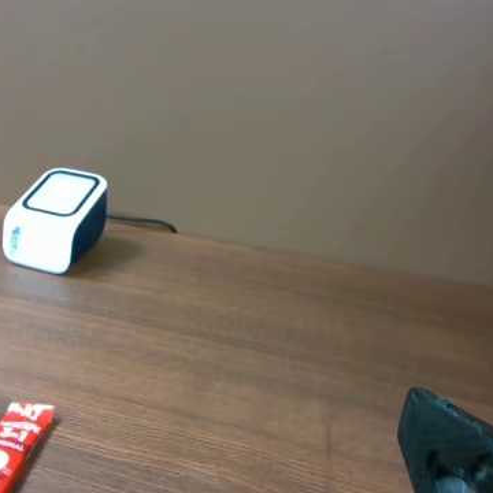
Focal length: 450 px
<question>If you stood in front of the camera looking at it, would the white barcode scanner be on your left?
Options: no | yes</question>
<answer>no</answer>
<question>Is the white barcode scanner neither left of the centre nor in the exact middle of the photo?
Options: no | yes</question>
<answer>no</answer>
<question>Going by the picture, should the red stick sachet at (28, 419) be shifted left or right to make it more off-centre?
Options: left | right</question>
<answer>left</answer>
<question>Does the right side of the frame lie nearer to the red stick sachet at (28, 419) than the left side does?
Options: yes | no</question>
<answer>no</answer>
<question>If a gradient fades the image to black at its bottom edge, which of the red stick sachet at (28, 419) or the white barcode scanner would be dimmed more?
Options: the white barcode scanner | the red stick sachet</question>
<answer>the red stick sachet</answer>
